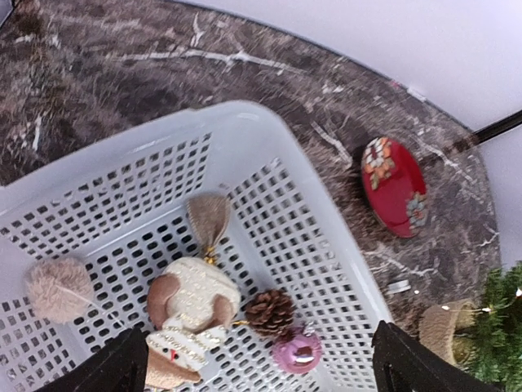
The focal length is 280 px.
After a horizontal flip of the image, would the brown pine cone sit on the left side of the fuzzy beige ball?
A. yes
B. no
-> A
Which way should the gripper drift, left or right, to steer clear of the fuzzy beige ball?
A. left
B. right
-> B
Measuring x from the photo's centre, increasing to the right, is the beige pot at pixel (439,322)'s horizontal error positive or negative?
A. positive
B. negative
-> A
